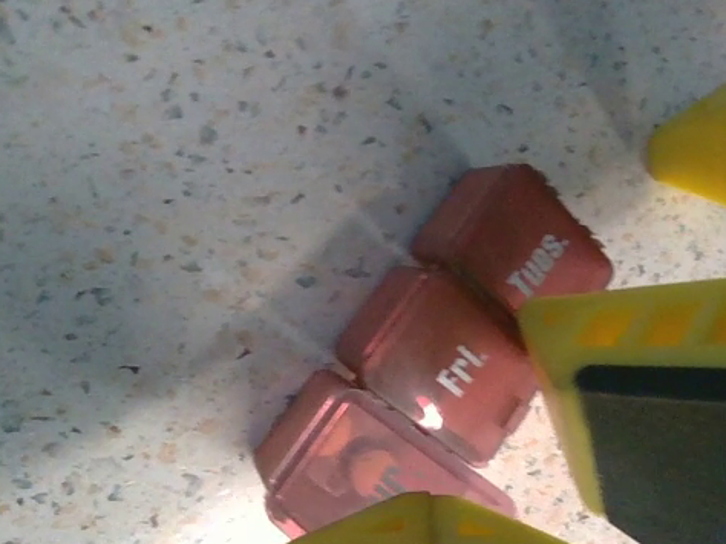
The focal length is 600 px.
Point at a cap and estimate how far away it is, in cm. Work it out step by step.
Location: (504, 232)
Endpoints: (491, 295), (552, 189)
Apparent span = sqrt((552 - 491)^2 + (295 - 189)^2) = 122 px
Actual span ≈ 2.6 cm
Depth = focal length * actual span / apparent span = 600 * 2.6 / 122 = 12.8 cm
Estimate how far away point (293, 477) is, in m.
0.112
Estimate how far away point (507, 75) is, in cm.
14.4
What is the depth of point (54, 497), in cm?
11.3
